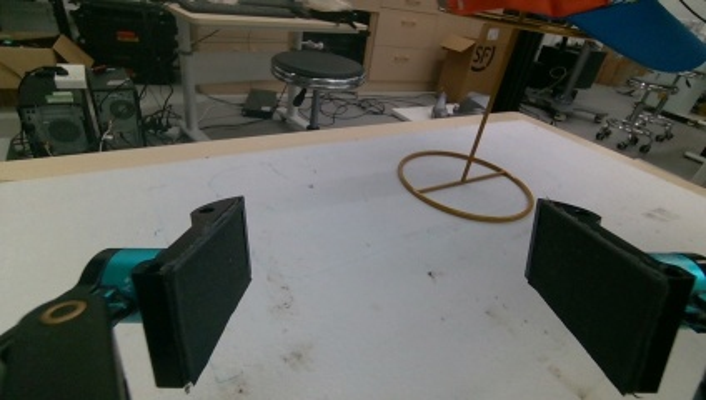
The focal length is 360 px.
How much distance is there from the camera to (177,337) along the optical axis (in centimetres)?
6.6

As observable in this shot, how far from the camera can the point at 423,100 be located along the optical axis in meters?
3.003

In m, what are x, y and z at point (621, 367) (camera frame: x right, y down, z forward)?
(0.050, 0.031, 0.067)

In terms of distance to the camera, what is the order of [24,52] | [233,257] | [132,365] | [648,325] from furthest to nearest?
[24,52], [132,365], [233,257], [648,325]

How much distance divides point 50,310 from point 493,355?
9.33 inches

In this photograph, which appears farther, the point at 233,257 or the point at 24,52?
the point at 24,52

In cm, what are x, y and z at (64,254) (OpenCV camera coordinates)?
(-20.6, 3.8, 25.5)

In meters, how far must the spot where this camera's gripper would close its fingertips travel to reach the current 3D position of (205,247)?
0.056

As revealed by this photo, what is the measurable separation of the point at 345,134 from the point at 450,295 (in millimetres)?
303

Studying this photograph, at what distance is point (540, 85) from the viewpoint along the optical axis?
3543 mm

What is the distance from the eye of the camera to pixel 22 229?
0.882 feet

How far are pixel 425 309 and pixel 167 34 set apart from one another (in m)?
2.787

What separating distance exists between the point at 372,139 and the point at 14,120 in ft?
6.811

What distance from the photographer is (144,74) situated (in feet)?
8.128

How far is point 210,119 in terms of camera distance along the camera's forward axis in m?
2.151

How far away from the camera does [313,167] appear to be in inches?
16.33

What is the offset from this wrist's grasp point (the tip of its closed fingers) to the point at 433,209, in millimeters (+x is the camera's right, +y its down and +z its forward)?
(73, 2, 260)

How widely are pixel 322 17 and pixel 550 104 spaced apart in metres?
2.631

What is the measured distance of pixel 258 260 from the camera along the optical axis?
10.88 inches

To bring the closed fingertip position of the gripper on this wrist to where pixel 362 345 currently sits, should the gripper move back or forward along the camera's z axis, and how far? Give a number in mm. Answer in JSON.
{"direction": "forward", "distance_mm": 111}

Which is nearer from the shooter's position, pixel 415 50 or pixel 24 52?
pixel 24 52

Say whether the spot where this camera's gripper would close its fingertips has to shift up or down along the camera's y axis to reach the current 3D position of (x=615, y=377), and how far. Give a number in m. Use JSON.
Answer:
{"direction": "down", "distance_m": 0.027}

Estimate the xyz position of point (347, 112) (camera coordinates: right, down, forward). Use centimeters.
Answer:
(-4.3, -61.2, 252.6)

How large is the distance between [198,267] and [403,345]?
0.187m

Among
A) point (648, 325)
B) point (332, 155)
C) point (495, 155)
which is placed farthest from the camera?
point (495, 155)

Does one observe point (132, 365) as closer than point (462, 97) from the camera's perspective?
Yes

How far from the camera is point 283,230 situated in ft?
1.018
